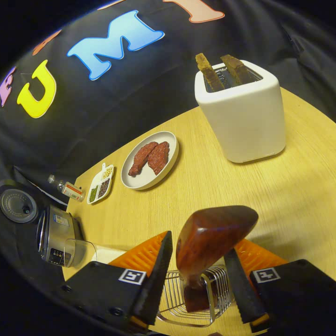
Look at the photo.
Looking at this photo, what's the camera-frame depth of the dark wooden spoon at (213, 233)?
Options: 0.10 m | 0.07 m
0.07 m
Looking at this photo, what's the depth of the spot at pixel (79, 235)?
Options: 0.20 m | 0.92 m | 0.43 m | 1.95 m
0.43 m
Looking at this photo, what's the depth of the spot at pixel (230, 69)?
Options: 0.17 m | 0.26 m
0.17 m
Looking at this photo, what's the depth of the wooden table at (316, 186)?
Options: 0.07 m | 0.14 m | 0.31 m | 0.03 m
0.14 m
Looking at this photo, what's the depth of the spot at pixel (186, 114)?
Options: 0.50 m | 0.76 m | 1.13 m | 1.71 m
0.50 m
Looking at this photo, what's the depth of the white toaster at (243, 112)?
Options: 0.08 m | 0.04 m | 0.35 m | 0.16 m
0.16 m
